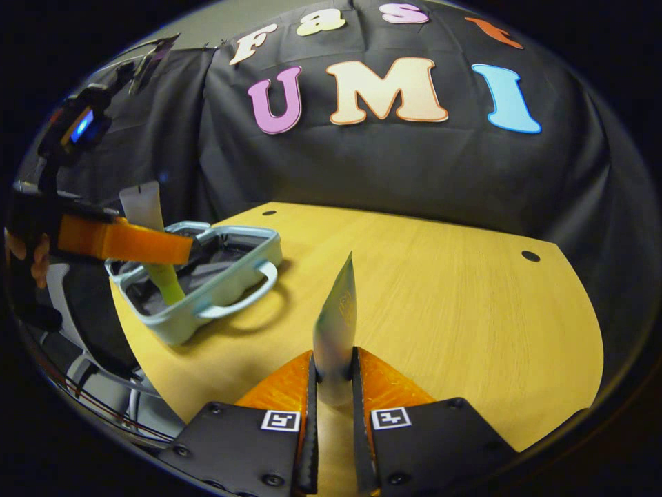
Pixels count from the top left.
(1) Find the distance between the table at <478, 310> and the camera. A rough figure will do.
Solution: 289 mm.
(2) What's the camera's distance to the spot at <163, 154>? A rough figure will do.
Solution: 699 mm.
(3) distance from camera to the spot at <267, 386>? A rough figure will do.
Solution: 86 mm.
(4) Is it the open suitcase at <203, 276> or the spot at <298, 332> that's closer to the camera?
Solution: The spot at <298, 332>.
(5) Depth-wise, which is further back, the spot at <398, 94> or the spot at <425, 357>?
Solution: The spot at <398, 94>.
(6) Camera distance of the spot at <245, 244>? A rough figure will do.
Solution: 497 mm.
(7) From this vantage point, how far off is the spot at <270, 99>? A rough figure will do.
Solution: 645 mm.
